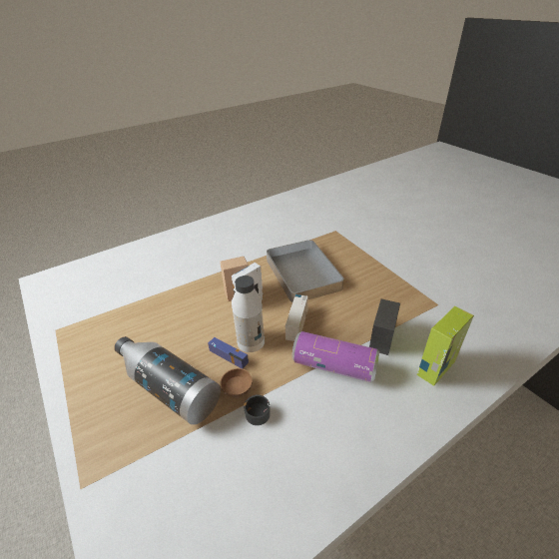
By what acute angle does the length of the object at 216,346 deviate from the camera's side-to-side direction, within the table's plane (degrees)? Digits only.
34
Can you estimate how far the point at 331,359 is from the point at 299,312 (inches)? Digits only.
5
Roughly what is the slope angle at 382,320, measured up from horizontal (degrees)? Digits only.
1
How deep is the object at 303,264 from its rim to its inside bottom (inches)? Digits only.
1
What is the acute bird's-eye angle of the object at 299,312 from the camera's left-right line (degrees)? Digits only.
76
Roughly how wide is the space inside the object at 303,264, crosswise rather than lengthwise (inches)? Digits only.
4
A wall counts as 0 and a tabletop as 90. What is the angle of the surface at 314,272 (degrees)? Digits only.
90
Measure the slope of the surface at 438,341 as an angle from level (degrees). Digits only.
90
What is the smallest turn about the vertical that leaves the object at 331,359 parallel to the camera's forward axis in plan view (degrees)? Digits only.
69
